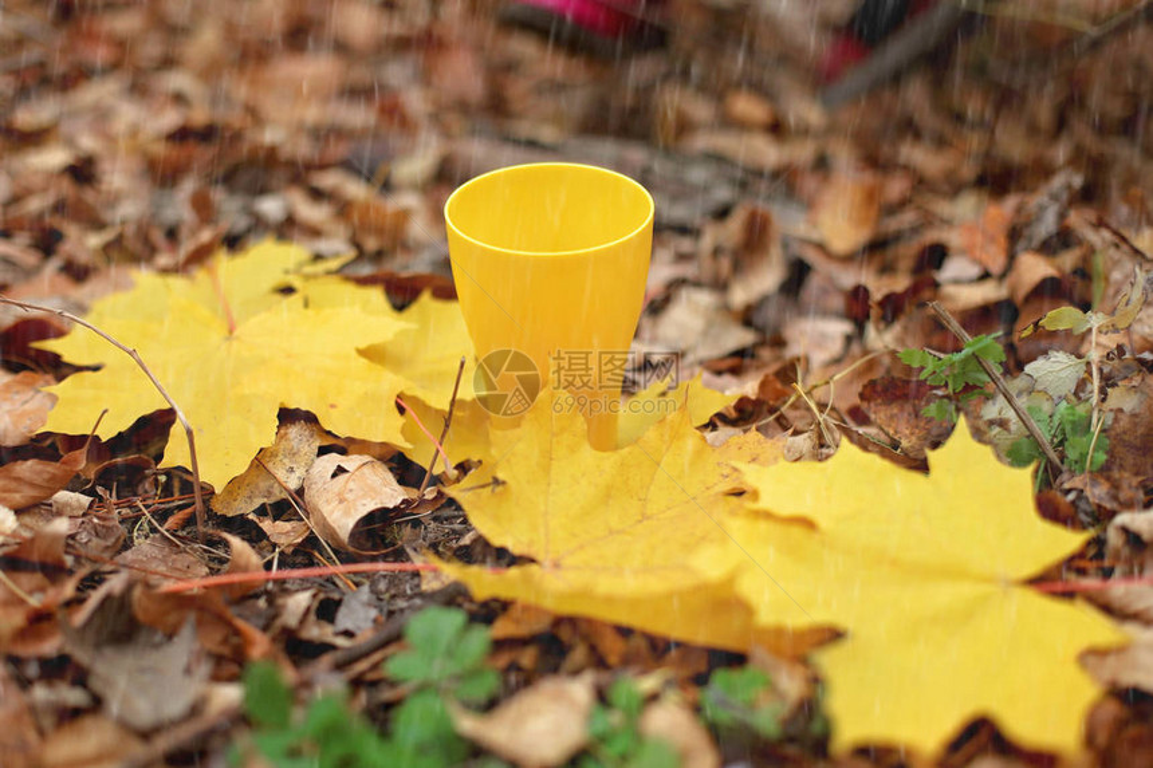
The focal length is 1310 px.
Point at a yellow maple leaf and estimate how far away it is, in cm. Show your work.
Pixel: (925, 594)
Edge pixels: (740, 465), (1086, 707)
Size in the image = sqrt((1086 - 740)^2 + (707 - 465)^2) = 422 px
Physical size: about 12.4 cm
Depth = focal length * physical size / size in the image = 1310 * 12.4 / 422 = 38.5 cm
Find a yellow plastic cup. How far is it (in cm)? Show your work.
Pixel: (554, 278)
Edge pixels: (524, 165), (597, 446)
Size in the image = sqrt((597 - 524)^2 + (446 - 165)^2) = 290 px
Physical size: about 10.6 cm
Depth = focal length * physical size / size in the image = 1310 * 10.6 / 290 = 47.9 cm
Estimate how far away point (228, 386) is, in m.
0.510
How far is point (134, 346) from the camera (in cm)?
53.1
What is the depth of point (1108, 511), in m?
0.434
